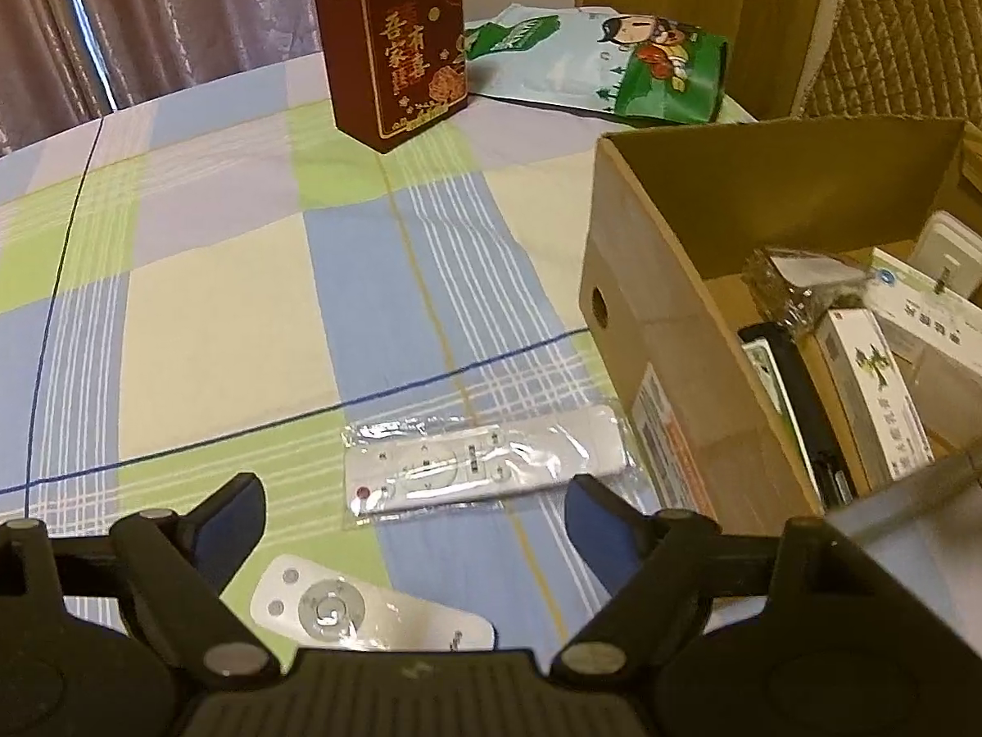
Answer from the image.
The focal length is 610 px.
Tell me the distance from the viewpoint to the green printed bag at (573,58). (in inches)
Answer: The depth is 19.8 inches.
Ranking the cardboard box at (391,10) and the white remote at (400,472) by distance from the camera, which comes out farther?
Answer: The cardboard box lies farther out.
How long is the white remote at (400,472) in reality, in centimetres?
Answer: Roughly 14.5 centimetres at its longest.
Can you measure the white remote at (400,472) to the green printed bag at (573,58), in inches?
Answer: Around 15.9 inches, point to point.
